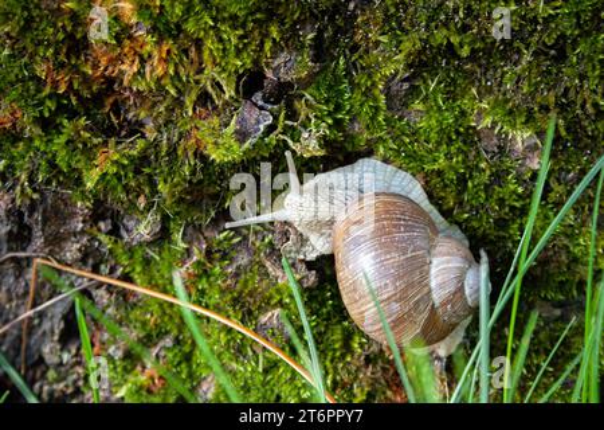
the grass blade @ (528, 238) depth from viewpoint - 21 centimeters
